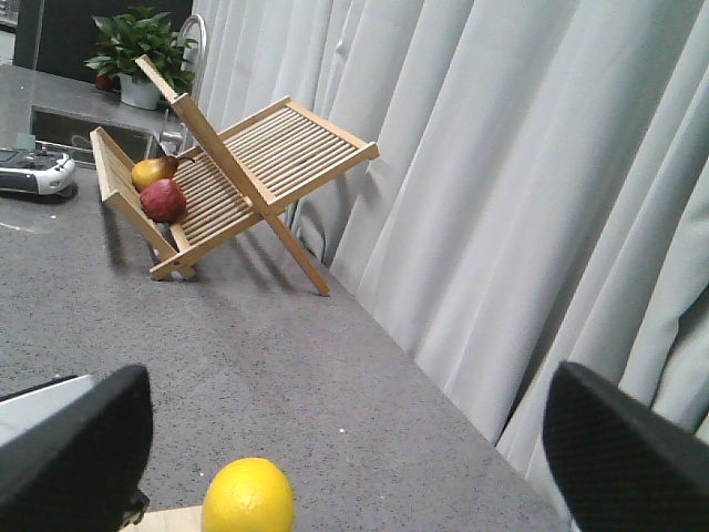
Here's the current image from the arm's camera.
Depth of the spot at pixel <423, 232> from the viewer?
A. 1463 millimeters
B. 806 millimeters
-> B.
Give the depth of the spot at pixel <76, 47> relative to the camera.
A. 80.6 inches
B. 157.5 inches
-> A.
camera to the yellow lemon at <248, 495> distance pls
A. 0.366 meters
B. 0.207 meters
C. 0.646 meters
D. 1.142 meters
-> A.
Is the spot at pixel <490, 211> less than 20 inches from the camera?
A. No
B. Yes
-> A.
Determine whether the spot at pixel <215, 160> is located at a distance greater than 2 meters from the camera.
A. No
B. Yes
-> A.
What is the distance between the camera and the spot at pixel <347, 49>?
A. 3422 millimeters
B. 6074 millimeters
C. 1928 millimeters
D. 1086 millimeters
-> D.
